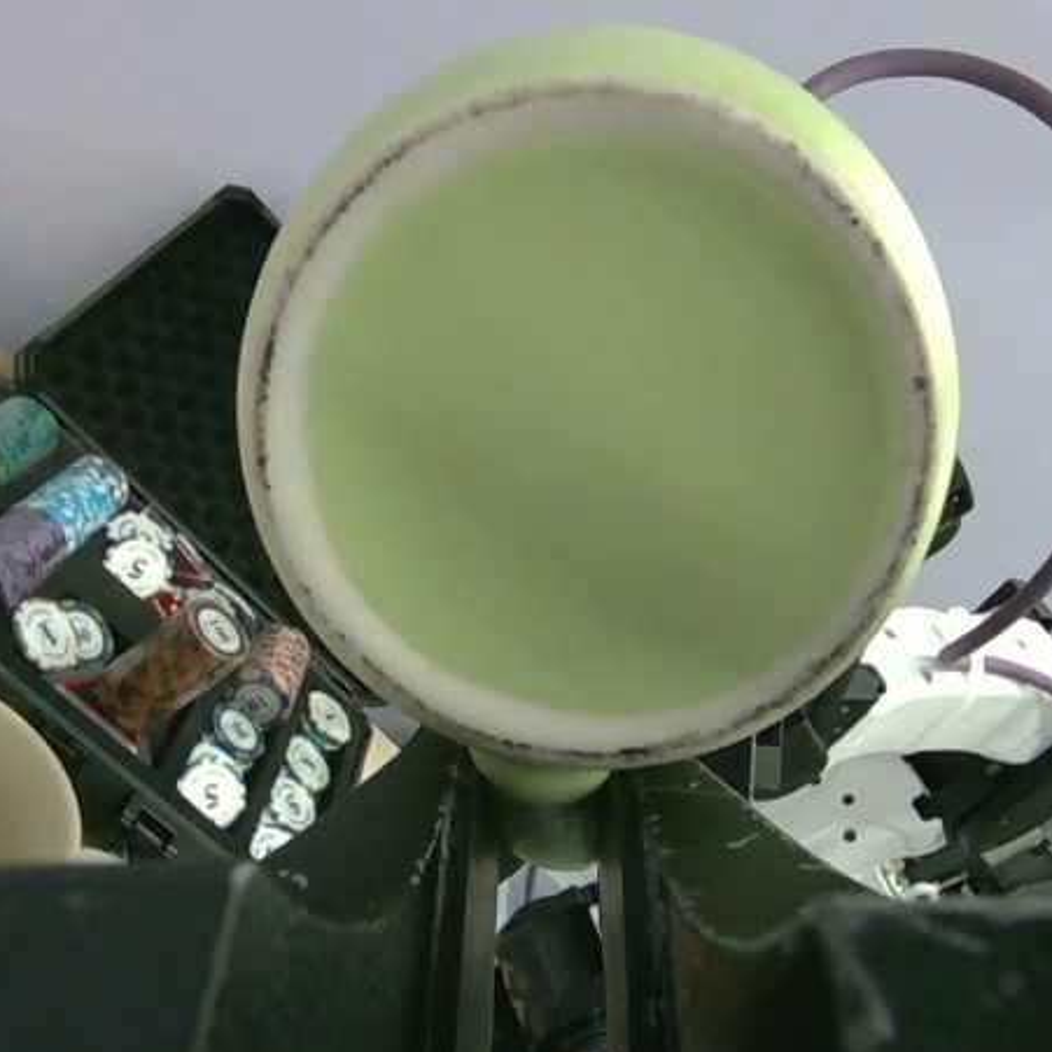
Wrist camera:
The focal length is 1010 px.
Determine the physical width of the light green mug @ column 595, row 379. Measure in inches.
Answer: 2.3 inches
